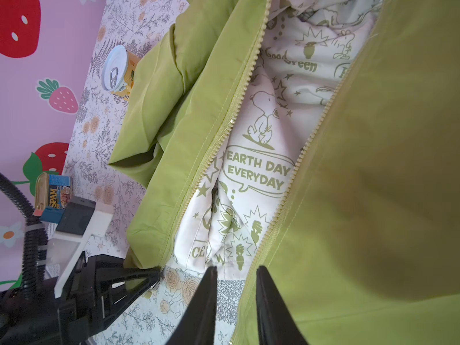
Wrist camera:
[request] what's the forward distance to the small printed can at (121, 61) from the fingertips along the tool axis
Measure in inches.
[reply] 11.5 in
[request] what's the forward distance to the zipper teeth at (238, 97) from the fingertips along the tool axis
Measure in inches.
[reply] 4.2 in
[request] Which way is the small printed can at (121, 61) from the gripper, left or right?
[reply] left
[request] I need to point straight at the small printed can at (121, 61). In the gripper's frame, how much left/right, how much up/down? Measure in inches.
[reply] left 7.1 in and up 3.6 in
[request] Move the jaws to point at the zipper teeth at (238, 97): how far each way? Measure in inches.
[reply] right 0.2 in and up 2.5 in
